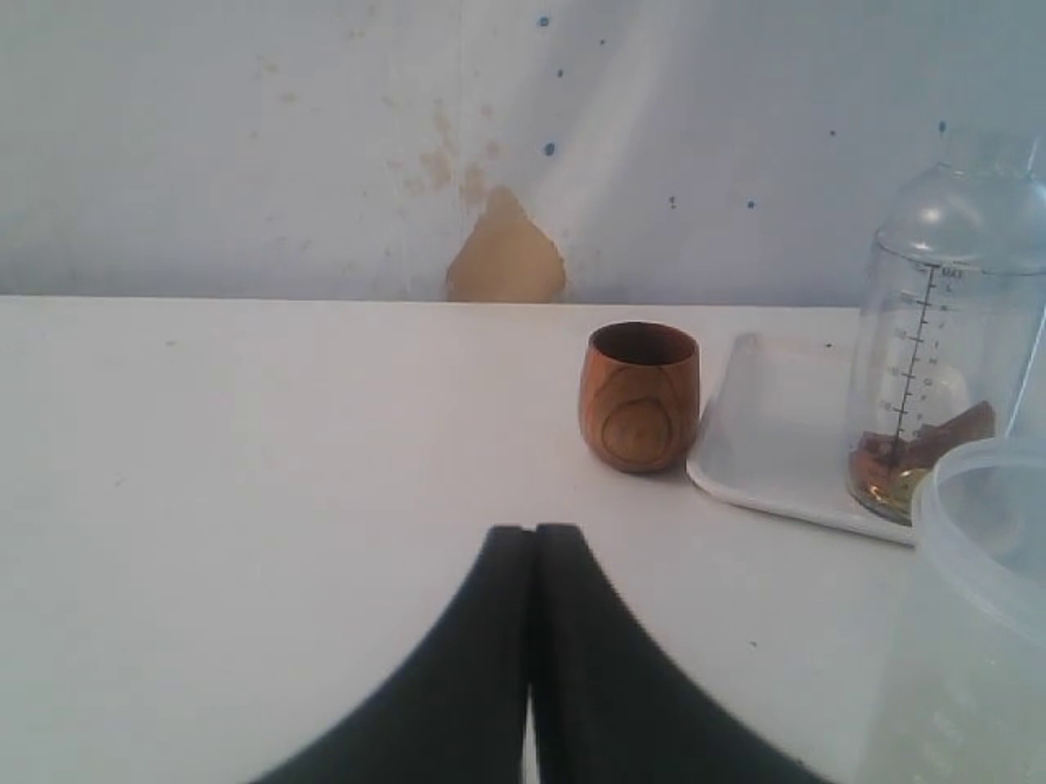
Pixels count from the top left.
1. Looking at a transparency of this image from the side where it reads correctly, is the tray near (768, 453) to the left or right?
Right.
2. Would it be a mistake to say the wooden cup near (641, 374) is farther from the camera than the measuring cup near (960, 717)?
No.
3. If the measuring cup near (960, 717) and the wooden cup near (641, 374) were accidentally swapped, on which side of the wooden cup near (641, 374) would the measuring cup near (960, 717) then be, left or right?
Left.
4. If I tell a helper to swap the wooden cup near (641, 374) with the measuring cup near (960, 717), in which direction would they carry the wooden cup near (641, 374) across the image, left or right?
Right.
